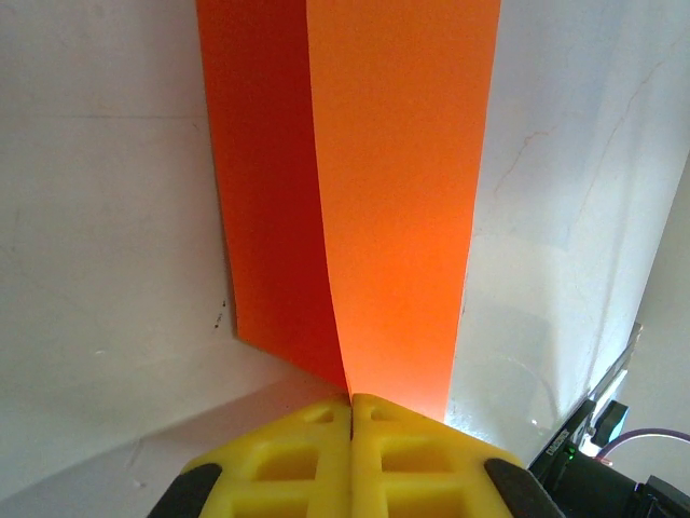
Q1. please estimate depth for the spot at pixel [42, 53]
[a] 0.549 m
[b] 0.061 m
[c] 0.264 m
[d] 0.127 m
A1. [b]

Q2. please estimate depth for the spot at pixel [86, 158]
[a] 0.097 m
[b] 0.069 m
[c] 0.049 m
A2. [b]

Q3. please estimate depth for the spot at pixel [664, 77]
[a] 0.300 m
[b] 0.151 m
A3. [a]

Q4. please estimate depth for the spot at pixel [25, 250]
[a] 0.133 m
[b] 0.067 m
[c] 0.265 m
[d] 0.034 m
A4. [b]

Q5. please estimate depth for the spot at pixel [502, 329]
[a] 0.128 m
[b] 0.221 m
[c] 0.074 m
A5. [b]

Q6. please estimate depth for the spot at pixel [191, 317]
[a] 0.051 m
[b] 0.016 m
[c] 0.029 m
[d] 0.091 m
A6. [d]

